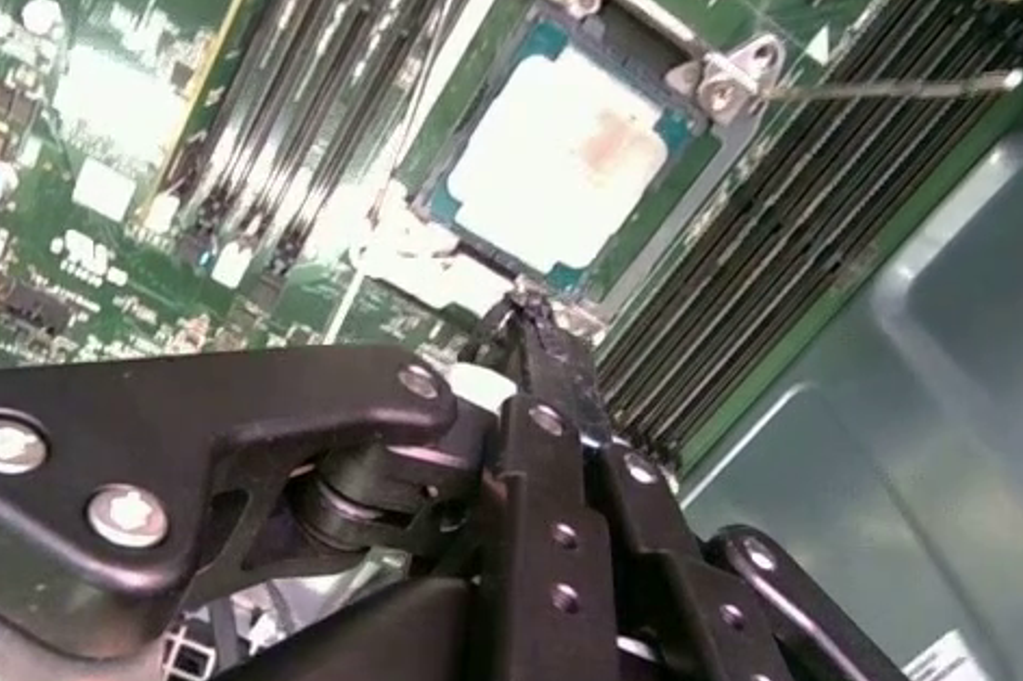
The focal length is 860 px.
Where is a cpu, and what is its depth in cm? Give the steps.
Pixel: (573, 152)
Opposite edges: (499, 248), (616, 78)
Span in the image = √((616 - 499)² + (248 - 78)²) = 206 px
Real span ≈ 4.9 cm
Depth = focal length × real span / span in the image = 860 × 4.9 / 206 = 20.5 cm
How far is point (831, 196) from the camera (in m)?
0.220
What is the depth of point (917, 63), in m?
0.202
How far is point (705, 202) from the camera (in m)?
0.223
